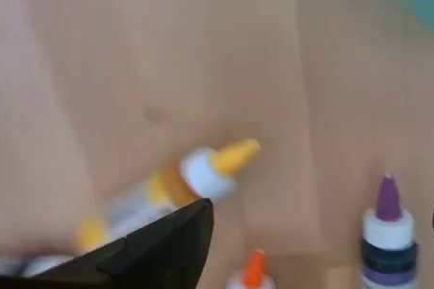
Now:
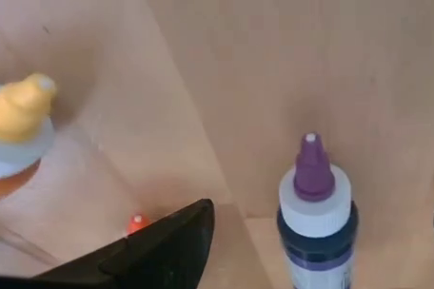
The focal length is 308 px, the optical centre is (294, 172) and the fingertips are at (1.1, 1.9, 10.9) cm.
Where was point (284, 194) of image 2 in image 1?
[367, 217]
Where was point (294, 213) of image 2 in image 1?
[375, 226]
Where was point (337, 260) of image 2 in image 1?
[404, 275]
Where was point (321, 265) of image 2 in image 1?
[391, 279]
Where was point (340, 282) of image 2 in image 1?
out of view
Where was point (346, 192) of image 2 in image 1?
[410, 221]
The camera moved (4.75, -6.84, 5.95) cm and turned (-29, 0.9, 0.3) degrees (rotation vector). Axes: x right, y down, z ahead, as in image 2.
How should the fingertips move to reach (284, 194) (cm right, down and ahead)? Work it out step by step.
Match in image 1: (367, 217)
Lens distortion: small
Without the rotation = (367, 217) rotated by (29, -0.9, -0.3) degrees = (366, 55)
Shift in y = 55 - 194 = -139 px
Pixels from centre = 55 - 172 = -117 px
Depth = (focal length × move down - pixels from centre × move ahead) / shift = (308 × (-6.84) - (-117) × 5.95) / (-139) = (-2106.72 - (-696.15)) / (-139) = -1410.57 / (-139) = 10.1 cm
Right of the camera = (x - centre x) × depth / focal length = (284 - 294) × 10.1 / 308 = -0.3 cm
Down from the camera = (y - centre y) × depth / focal length = (194 - 172) × 10.1 / 308 = 0.7 cm
Offset = (right, down, depth) - fingertips = (-0.3, 0.7, 10.1) - (1.1, 1.9, 10.9) = (-1.4, -1.2, -0.8) cm
Would the fingertips close on that exact spot? maybe
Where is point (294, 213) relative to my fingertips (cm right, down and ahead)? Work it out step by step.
Match in image 1: (375, 226)
Lens distortion: small
Without the rotation = (375, 226) rotated by (29, -0.9, -0.3) degrees = (373, 65)
Shift in y = 65 - 213 = -148 px
Pixels from centre = 65 - 172 = -107 px
Depth = (focal length × move down - pixels from centre × move ahead) / shift = (308 × (-6.84) - (-107) × 5.95) / (-148) = (-2106.72 - (-636.65)) / (-148) = -1470.07 / (-148) = 9.9 cm
Right of the camera = (x - centre x) × depth / focal length = (294 - 294) × 9.9 / 308 = 0.0 cm
Down from the camera = (y - centre y) × depth / focal length = (213 - 172) × 9.9 / 308 = 1.3 cm
Offset = (right, down, depth) - fingertips = (0.0, 1.3, 9.9) - (1.1, 1.9, 10.9) = (-1.1, -0.6, -1.0) cm
Would the fingertips close on that exact spot? yes
